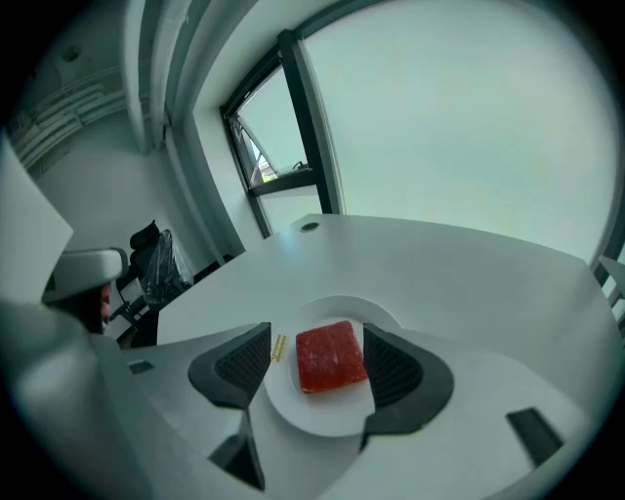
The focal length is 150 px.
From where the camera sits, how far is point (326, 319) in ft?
0.509

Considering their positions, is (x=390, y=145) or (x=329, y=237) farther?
(x=390, y=145)

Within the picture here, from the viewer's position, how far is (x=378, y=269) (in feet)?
0.681

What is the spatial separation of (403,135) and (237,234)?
4.567 ft

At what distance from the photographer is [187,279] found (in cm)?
105.3

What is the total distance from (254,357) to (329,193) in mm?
771

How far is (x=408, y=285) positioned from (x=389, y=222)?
200 millimetres

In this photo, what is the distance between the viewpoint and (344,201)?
798mm

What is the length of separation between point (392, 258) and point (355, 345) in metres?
0.148

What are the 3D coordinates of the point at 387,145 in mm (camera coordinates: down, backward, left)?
(-430, -505, -297)

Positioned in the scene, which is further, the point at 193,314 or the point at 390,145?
the point at 390,145

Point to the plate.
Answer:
(321, 422)

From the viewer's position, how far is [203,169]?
1.084 metres

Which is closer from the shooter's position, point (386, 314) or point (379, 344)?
point (379, 344)

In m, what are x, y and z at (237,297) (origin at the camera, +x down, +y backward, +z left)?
(0.083, -0.232, 0.134)

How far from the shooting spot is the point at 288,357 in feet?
0.418

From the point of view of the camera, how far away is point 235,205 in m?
1.198

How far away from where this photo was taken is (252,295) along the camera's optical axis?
0.228m
